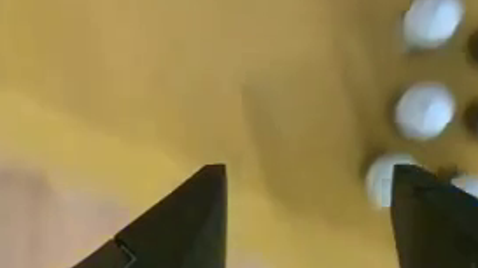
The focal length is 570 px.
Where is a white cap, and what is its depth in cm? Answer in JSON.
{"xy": [428, 104], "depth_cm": 19.2}
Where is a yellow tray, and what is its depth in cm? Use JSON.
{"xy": [119, 13], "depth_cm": 24.1}
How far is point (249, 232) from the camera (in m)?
0.236
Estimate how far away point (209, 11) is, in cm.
23.8
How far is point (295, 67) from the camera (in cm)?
23.6
